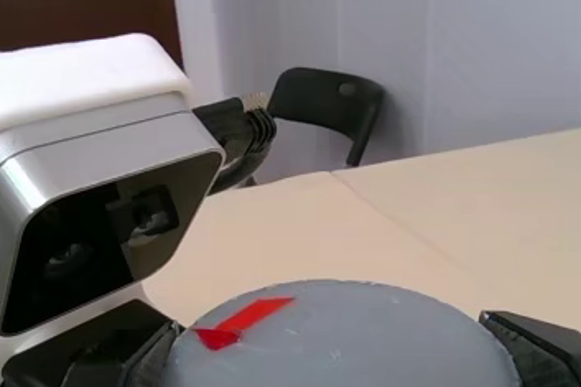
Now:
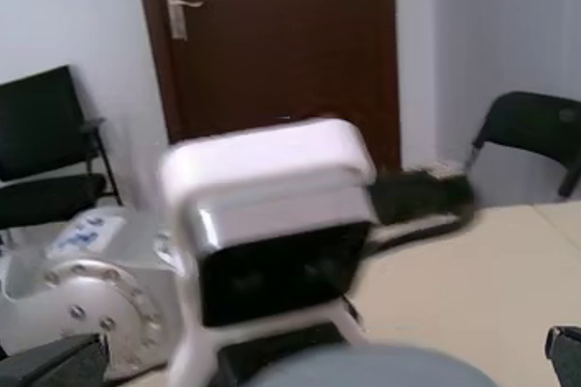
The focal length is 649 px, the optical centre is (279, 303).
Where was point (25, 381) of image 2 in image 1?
on the gripper
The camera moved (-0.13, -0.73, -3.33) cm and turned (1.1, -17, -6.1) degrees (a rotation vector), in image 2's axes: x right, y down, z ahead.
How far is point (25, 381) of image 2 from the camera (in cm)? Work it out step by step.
In image 1: it moves with the camera, so can't triangulate
Depth by eye ≈ 7.5 cm
